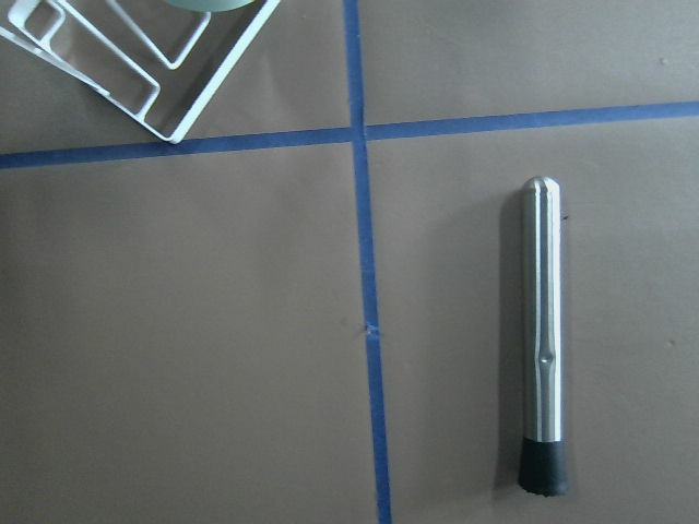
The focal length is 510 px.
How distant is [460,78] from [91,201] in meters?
0.261

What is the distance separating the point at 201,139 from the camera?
0.340 meters

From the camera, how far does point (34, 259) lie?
344 millimetres

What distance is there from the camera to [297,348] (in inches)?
13.75

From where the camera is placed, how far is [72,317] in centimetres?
34.7

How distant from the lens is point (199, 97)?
1.090 feet

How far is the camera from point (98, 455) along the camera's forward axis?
35.2 centimetres

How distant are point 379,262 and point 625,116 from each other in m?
0.192

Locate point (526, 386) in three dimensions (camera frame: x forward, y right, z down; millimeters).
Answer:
(345, 120, 83)

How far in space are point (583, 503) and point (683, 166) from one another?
0.244m

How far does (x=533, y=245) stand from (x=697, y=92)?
5.97 inches

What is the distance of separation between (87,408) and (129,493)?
0.067m

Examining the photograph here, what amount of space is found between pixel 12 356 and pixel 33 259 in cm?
6.9

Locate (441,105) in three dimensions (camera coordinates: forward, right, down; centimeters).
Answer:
(34.0, 6.1, -10.7)

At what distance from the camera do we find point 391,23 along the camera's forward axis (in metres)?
0.336

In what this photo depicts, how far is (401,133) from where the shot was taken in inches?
13.42

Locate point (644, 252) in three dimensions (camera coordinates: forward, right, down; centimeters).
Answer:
(34.7, 20.1, -0.8)

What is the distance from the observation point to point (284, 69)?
1.108ft
